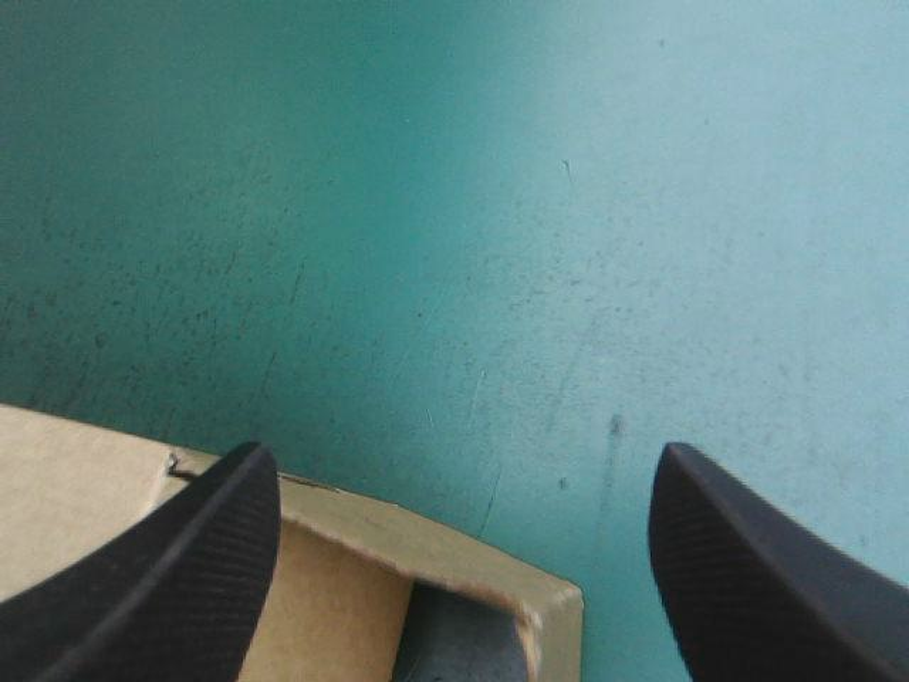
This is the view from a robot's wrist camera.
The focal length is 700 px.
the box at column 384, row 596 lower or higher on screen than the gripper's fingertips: lower
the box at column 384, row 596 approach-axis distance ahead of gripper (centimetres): 15.6
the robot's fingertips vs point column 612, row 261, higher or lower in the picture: lower
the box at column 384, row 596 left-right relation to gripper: left
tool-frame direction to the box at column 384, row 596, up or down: down
